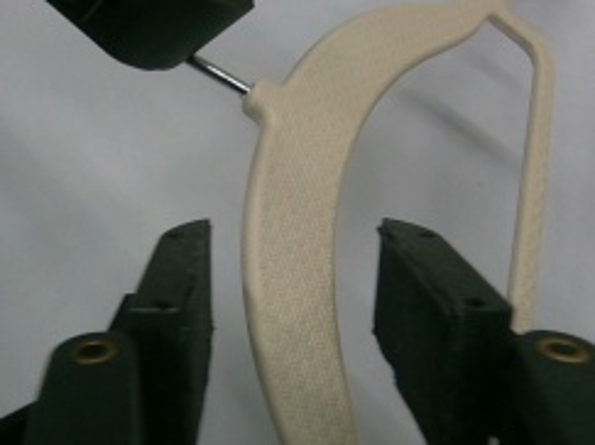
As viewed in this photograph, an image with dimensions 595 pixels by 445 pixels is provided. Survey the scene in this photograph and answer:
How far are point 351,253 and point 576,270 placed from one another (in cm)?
6.4

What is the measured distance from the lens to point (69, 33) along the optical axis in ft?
0.662

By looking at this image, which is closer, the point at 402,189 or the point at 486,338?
the point at 486,338

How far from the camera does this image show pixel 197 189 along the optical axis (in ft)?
0.543

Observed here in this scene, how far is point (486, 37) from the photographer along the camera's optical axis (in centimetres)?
20.8

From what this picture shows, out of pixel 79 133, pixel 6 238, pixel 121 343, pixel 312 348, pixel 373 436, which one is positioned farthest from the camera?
pixel 79 133

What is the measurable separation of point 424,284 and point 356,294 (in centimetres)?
7.0

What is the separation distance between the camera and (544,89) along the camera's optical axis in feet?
0.638

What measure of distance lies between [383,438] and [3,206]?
0.424 ft

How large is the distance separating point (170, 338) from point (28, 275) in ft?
0.327

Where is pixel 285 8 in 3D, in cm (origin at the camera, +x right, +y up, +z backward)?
(-0.5, 8.6, -21.4)

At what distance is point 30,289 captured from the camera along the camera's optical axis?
0.474ft

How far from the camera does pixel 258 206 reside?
0.091 meters

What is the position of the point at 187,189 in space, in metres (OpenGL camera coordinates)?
(-0.035, 0.010, -0.165)

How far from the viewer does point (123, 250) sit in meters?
0.153

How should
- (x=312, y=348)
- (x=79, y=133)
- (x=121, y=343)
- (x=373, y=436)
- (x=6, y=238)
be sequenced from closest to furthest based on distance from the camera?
1. (x=121, y=343)
2. (x=312, y=348)
3. (x=373, y=436)
4. (x=6, y=238)
5. (x=79, y=133)

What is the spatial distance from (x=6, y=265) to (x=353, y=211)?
0.104 m

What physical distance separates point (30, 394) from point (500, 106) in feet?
0.565

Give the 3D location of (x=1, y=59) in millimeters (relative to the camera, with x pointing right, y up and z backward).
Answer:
(-112, 62, -192)

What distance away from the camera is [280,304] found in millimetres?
87

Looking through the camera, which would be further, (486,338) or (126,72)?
(126,72)

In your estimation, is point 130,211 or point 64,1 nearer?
point 64,1

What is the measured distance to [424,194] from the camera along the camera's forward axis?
16.9cm
